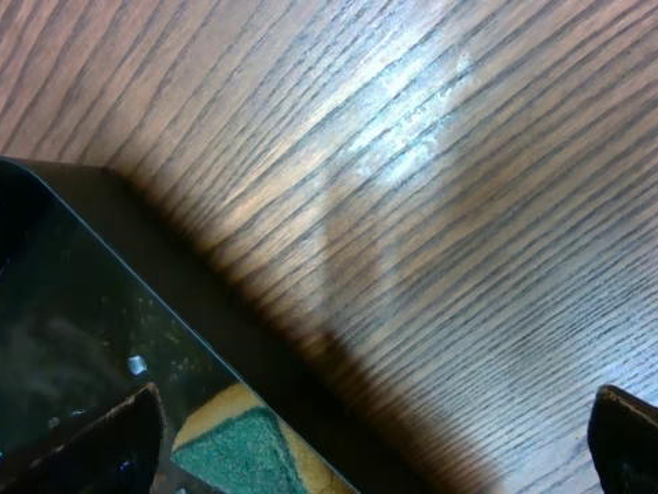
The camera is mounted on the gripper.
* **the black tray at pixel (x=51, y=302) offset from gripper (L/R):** left 15.0 cm
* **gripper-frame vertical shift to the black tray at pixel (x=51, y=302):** down 3.8 cm
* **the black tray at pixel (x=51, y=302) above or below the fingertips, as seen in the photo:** above
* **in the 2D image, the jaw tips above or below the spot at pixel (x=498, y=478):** above
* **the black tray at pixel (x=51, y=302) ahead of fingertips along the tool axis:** 10.1 cm
